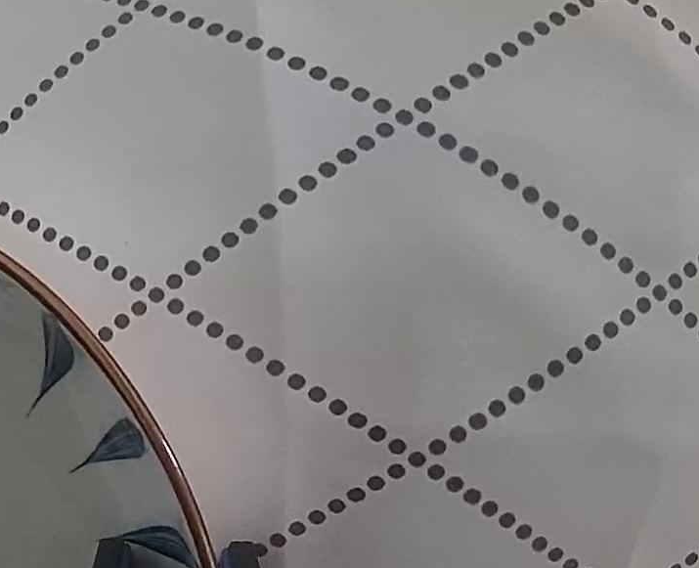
Input: Looking at this photo, what's the depth of the point at (648, 423) (cm)?
Output: Approximately 11.6 cm
Input: Looking at this photo, what's the depth of the point at (259, 262) (cm)?
Output: Approximately 12.0 cm
Input: Looking at this photo, what's the depth of the point at (591, 115) (cm)?
Output: Approximately 11.8 cm
Input: Looking at this photo, what's the depth of the point at (586, 257) (cm)?
Output: Approximately 11.8 cm
Input: Looking at this photo, what's the depth of the point at (490, 367) (cm)?
Output: Approximately 11.8 cm
Input: Looking at this photo, what's the depth of the point at (37, 180) (cm)?
Output: Approximately 12.2 cm
